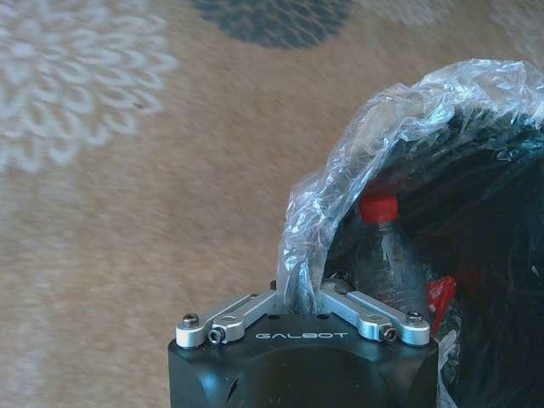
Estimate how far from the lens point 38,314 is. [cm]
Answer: about 38.0 cm
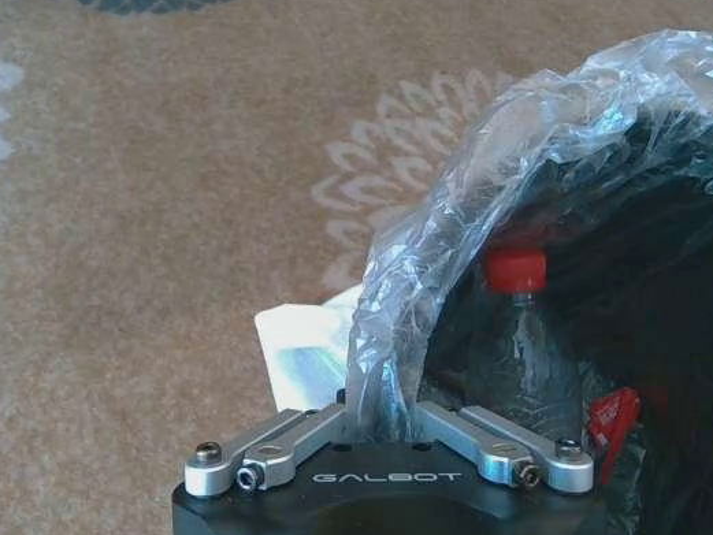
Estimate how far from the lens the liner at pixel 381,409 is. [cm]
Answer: about 16.8 cm
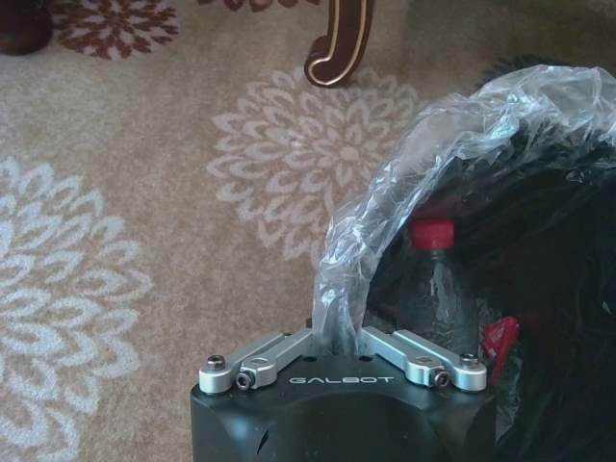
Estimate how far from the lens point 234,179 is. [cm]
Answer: about 58.0 cm
